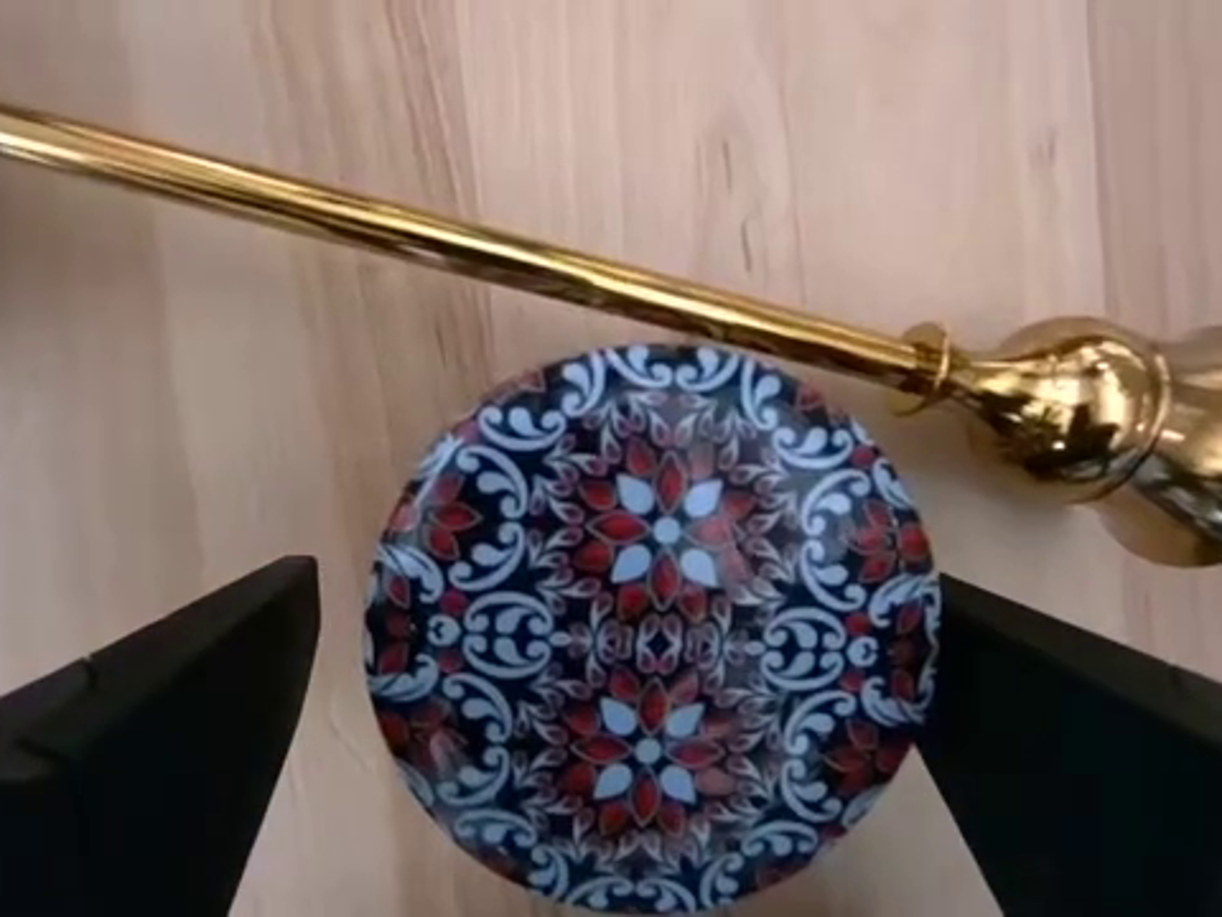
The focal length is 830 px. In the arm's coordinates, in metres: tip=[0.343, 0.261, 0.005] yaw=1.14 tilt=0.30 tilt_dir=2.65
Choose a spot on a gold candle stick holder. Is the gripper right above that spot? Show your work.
Gold candle stick holder: at (431, 230)
Going straight down, the gripper lands at: (609, 592)
Offset right in the picture ~ -0.022 m
Offset up in the picture ~ 0.045 m
Picture right, in the arm's axes = (cos(yaw), sin(yaw)) = (cos(1.14), sin(1.14)) = (0.418, 0.909)
Picture up, in the arm's axes = (-sin(yaw), cos(yaw)) = (-0.909, 0.418)
Move = offset right * picture right + offset up * picture up = -0.022 * (0.418, 0.909) + 0.045 * (-0.909, 0.418) = (-0.050, -0.001) m
New position = tip + move = (0.343, 0.261) + (-0.050, -0.001) = (0.293, 0.260) m
Distance to move = sqrt((-0.050)**2 + (-0.001)**2) = 0.050 m
Lined up (within 0.02 m)? 0.050 >= 0.02, so no
